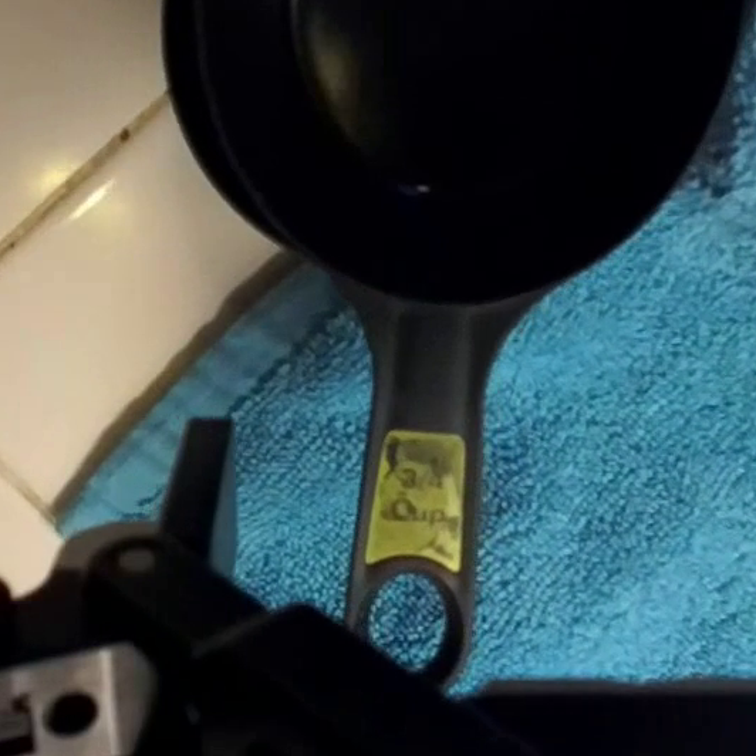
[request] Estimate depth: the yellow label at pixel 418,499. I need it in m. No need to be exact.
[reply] 0.19 m or so.
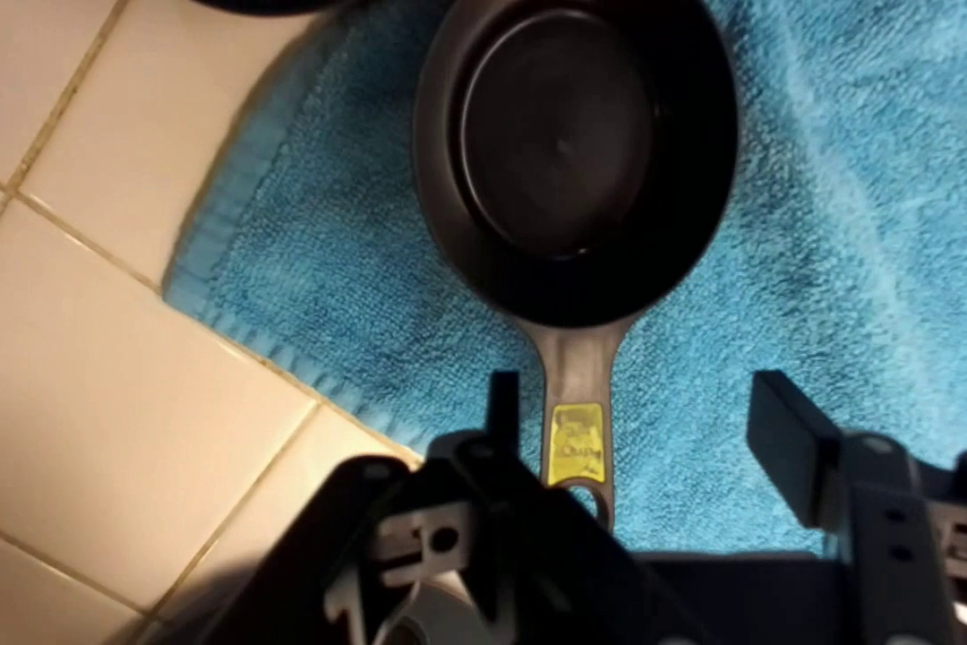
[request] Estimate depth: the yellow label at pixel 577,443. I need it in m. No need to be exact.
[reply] 0.18 m or so.
